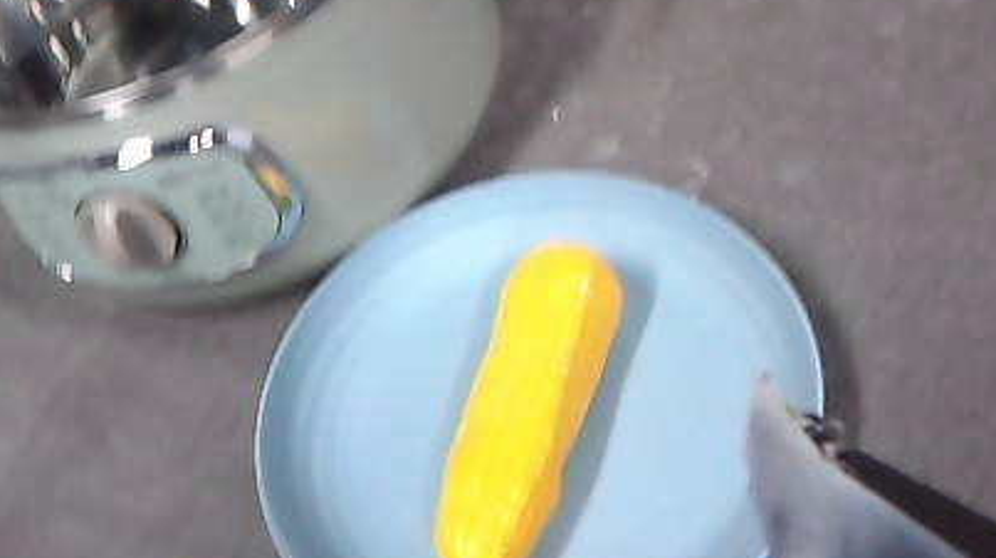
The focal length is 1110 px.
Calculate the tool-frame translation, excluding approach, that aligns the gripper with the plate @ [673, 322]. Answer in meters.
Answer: right 0.113 meters and down 0.114 meters
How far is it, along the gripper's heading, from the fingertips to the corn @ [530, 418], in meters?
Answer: about 0.204 meters
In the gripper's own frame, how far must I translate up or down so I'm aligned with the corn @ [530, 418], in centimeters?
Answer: down 12.4 centimeters
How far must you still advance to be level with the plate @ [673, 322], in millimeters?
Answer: about 256 millimeters
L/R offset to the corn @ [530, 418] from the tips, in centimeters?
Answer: right 5.3 centimeters
